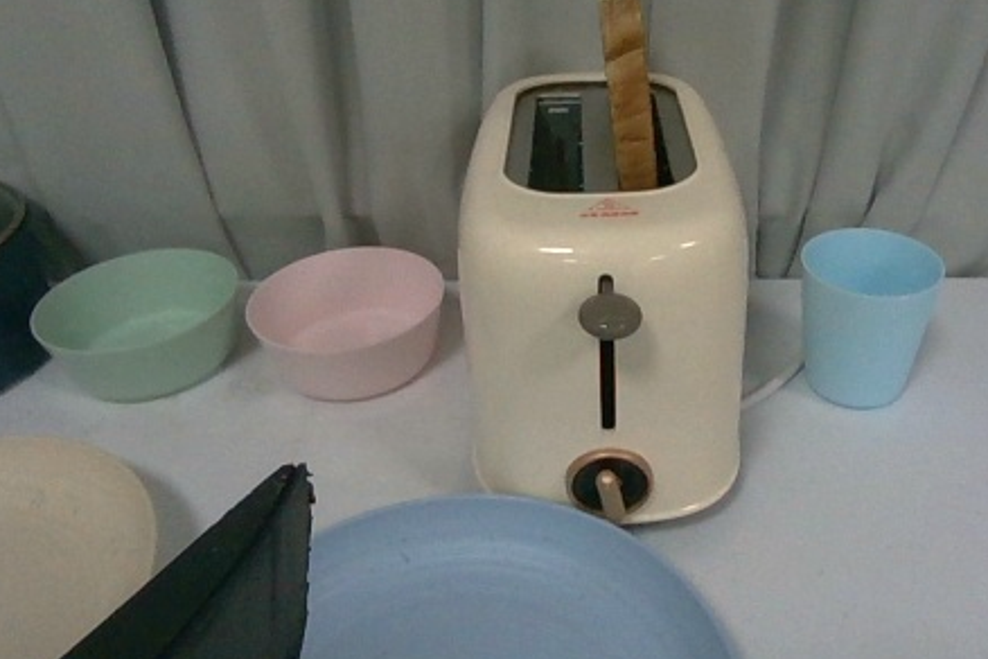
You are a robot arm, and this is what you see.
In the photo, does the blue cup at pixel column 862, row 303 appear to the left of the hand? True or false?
False.
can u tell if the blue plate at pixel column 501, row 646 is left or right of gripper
Left.
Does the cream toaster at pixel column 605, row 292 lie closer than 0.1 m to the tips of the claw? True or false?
False.
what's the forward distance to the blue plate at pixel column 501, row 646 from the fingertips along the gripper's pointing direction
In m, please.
0.168 m.
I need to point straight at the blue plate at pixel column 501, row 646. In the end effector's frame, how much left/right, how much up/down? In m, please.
0.037 m left, then 0.254 m down.
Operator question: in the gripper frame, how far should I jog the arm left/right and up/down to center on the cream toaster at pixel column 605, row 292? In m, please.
0.005 m right, then 0.115 m down.
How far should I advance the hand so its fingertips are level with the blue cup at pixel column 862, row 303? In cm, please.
32.1 cm.
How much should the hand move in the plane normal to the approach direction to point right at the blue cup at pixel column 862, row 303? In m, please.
0.144 m right, then 0.181 m down.
